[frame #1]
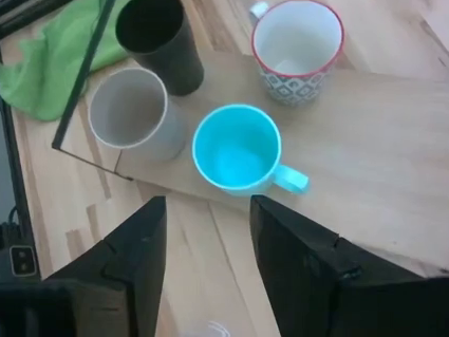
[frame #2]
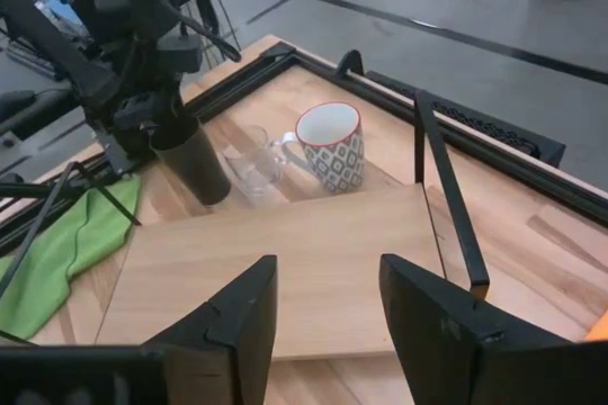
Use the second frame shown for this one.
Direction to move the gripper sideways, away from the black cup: right.
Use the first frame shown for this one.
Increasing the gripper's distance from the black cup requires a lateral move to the right.
